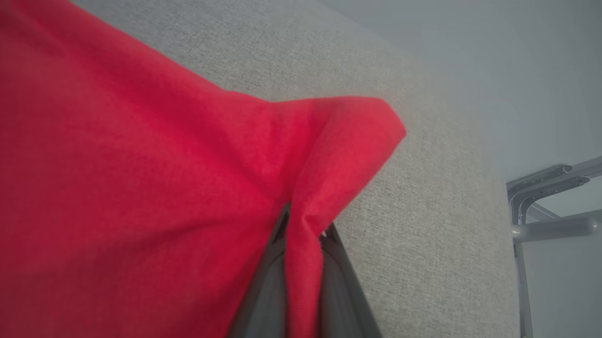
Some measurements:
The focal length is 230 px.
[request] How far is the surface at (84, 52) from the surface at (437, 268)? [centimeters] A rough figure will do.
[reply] 23 cm
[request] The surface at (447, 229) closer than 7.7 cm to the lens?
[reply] no
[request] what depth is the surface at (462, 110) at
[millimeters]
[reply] 216 mm
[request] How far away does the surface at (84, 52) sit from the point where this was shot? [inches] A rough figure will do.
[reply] 4 in
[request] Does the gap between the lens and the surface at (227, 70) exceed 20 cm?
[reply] no
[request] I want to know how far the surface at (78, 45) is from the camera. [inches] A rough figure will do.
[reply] 4 in
